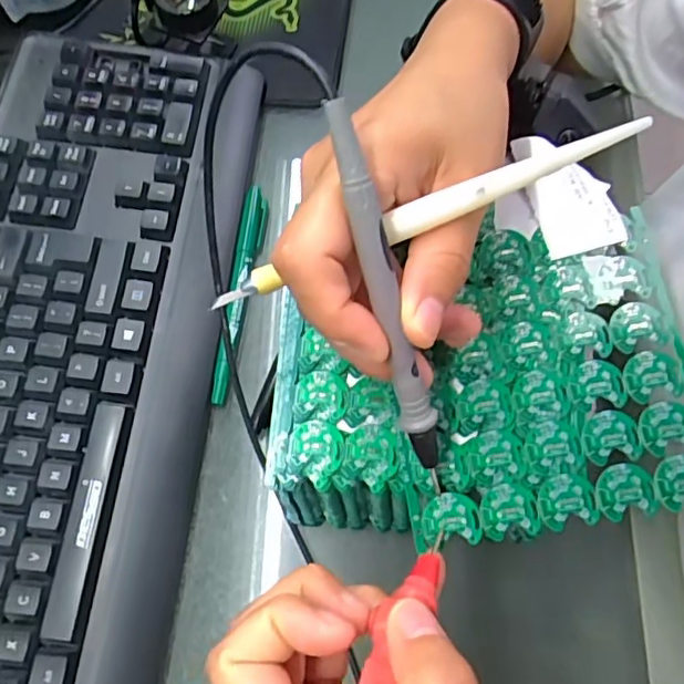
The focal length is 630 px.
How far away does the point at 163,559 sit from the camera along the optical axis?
0.347 metres

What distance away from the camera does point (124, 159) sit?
387mm

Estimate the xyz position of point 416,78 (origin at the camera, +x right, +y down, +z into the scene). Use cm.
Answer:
(2.6, -9.2, 21.8)

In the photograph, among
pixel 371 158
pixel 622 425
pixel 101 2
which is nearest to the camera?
pixel 371 158

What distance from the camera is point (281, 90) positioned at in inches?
16.86

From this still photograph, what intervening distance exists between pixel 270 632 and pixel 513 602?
174 millimetres

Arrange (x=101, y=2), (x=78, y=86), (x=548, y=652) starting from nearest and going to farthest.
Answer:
(x=548, y=652), (x=78, y=86), (x=101, y=2)

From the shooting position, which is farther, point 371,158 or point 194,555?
point 194,555

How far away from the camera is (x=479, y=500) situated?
0.240m

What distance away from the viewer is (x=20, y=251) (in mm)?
355

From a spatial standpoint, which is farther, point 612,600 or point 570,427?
point 612,600

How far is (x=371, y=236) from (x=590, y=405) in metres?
0.118

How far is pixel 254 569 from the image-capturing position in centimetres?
32.5

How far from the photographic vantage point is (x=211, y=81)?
0.417 meters

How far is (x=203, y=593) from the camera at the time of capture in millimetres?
320

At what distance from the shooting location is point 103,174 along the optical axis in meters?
0.385

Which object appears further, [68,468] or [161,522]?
[161,522]

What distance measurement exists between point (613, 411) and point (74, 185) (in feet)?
1.048

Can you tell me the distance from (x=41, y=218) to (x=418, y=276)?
0.856ft

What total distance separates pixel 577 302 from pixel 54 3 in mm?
424

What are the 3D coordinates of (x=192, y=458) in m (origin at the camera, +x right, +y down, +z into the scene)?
(-0.088, 0.069, 0.369)

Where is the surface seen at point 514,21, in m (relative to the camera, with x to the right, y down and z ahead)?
(0.074, -0.138, 0.270)

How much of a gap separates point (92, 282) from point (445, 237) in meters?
0.229
